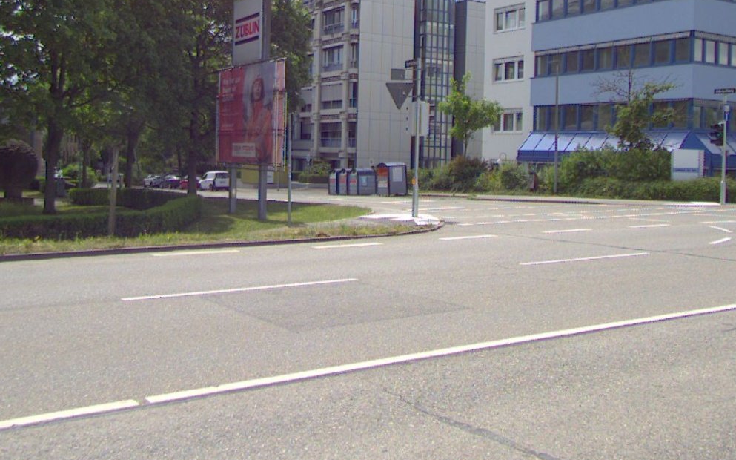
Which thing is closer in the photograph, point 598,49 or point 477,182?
point 477,182

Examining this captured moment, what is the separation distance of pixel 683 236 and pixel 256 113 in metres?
12.0

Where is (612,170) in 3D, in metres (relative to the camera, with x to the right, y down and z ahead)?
(11.43, -2.81, 36.48)

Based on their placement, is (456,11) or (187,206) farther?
(456,11)

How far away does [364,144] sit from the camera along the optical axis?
68.2 metres

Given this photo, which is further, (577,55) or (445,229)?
(577,55)

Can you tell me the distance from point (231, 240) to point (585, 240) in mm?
6388

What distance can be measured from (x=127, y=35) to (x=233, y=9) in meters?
4.11

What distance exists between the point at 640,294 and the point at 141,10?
1792 centimetres

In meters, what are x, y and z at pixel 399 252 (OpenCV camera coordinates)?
(0.46, 0.32, 11.50)

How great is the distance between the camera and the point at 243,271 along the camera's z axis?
9.14 m

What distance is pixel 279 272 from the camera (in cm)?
931

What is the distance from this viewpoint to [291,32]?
32.5 meters

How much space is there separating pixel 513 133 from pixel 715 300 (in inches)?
1873

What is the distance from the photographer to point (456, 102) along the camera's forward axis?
44.9 metres

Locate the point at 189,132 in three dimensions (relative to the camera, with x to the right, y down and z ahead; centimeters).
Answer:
(-750, -390, 2978)

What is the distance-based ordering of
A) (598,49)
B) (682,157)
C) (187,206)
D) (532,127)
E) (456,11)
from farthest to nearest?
(456,11), (532,127), (598,49), (682,157), (187,206)

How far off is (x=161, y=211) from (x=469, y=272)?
10622 mm

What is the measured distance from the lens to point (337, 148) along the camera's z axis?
223 feet

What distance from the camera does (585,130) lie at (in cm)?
4851

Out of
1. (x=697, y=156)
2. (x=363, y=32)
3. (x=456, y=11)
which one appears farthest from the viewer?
(x=456, y=11)

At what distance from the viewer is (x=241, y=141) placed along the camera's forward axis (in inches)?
895

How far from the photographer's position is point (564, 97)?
50114 millimetres
